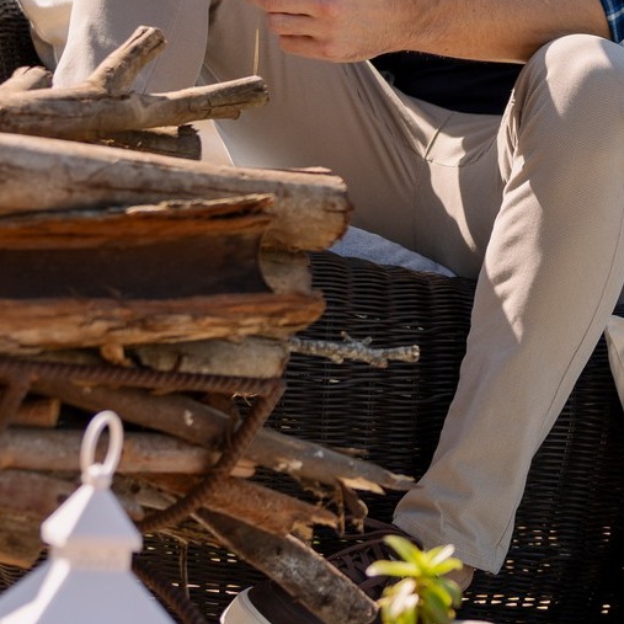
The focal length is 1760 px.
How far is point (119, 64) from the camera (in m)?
1.67
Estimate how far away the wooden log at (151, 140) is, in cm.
172.3
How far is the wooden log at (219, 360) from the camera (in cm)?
160.0
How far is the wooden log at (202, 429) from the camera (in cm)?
163.1
